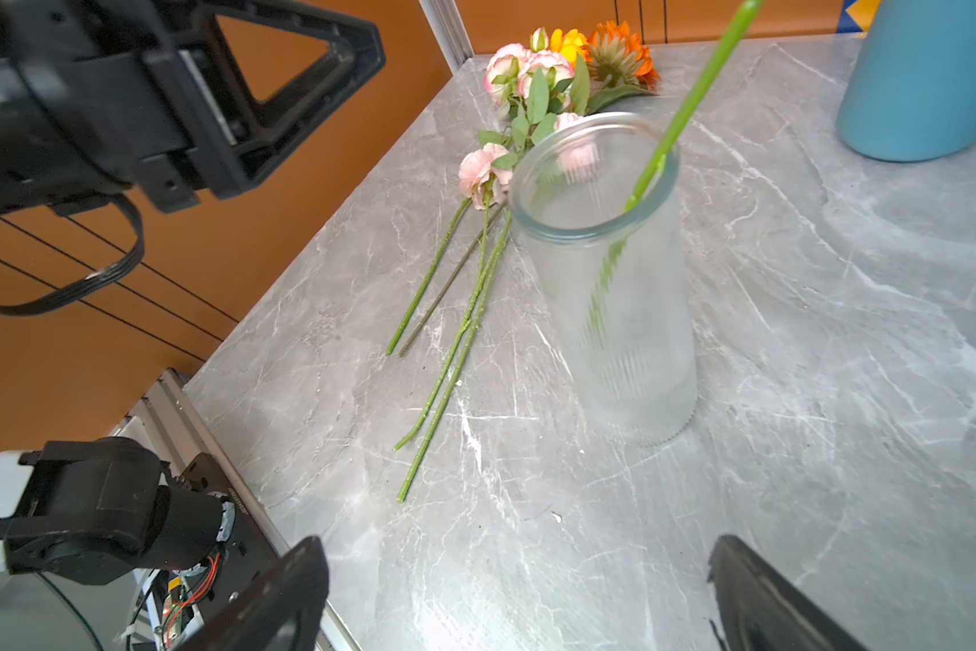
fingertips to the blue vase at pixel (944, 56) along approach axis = 247 mm.
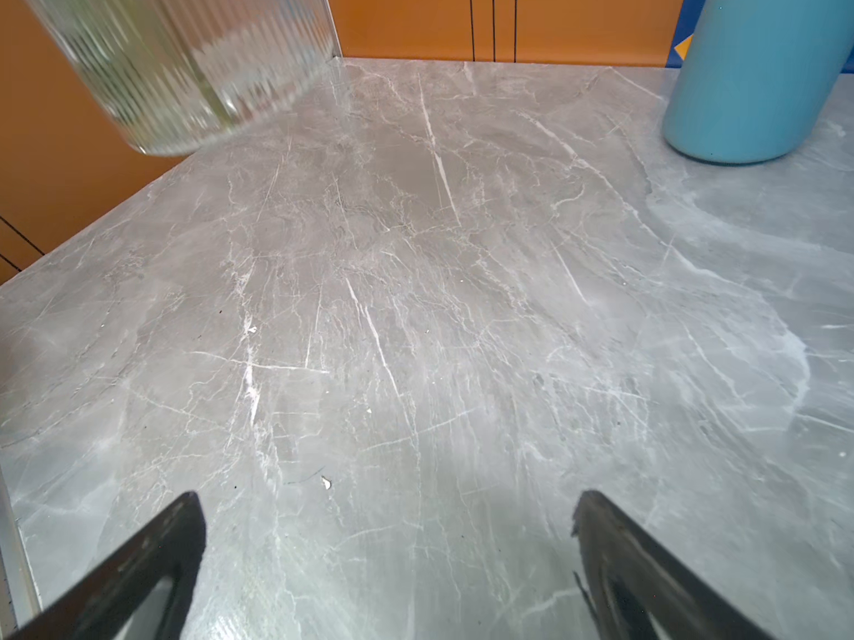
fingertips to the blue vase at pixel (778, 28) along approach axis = 231 mm.
